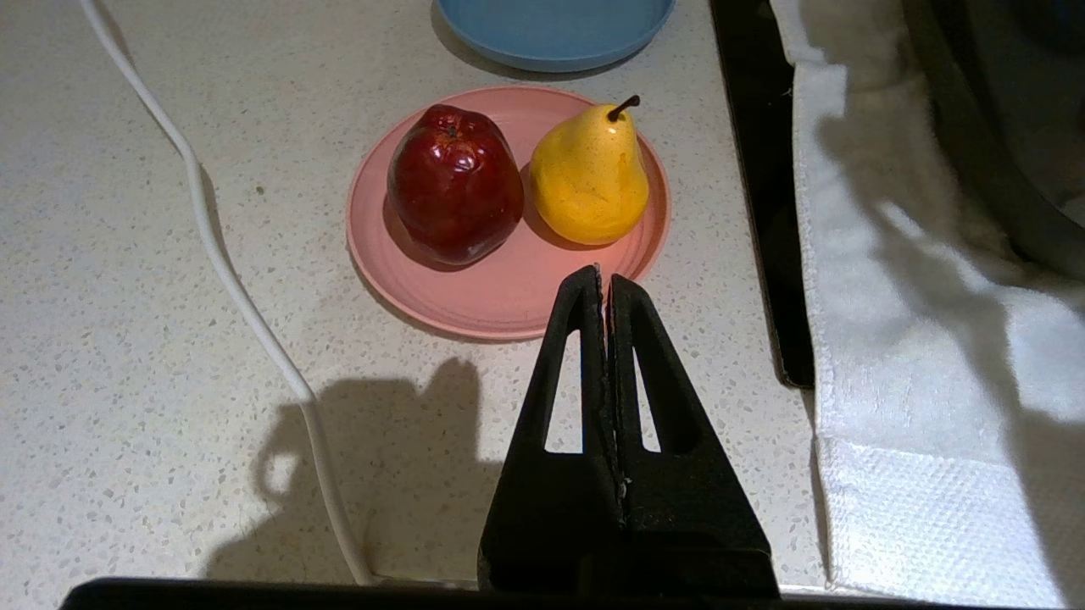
- need width of the apple
Reply in plain English.
- Approximately 2.6 inches.
- Depth of the pink plate from the viewer? Reply in plain English.
- It's 12.4 inches away.
- Say which is nearer to the lens: the white cloth or the apple. Reply in plain English.
- The apple is closest.
